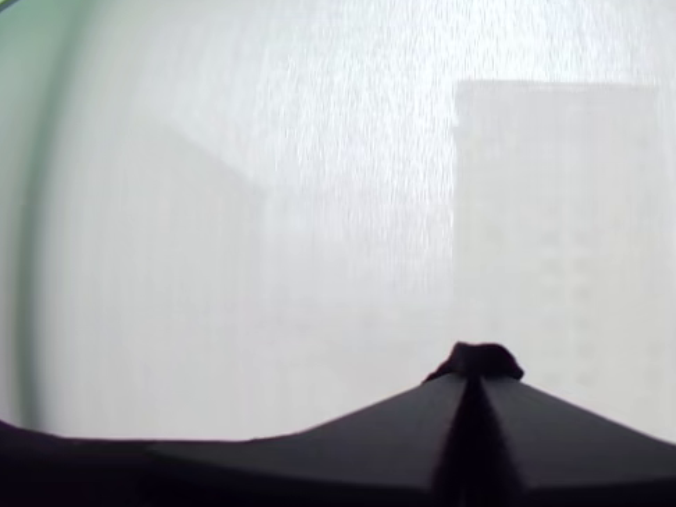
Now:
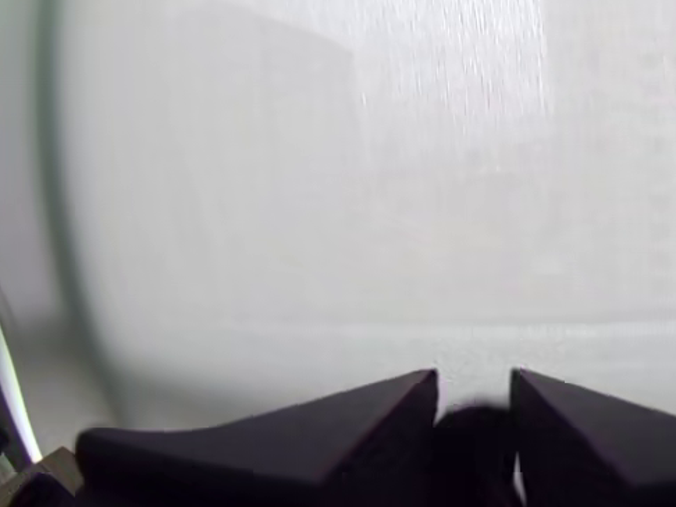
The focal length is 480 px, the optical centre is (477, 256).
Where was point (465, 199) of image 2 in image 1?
hidden
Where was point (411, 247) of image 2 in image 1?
hidden
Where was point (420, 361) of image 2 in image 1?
out of view
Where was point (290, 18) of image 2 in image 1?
[226, 351]
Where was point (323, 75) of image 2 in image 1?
[246, 397]
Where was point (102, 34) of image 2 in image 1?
[82, 281]
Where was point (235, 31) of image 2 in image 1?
[189, 343]
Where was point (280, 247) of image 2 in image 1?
hidden
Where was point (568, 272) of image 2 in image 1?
out of view
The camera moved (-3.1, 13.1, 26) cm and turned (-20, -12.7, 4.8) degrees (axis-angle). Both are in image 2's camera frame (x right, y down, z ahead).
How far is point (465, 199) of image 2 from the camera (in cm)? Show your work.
Match in image 1: hidden, so can't triangulate
Depth by eye ~ 33.3 cm
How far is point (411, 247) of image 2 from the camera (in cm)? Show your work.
Match in image 1: hidden, so can't triangulate
Depth by eye ~ 35.3 cm
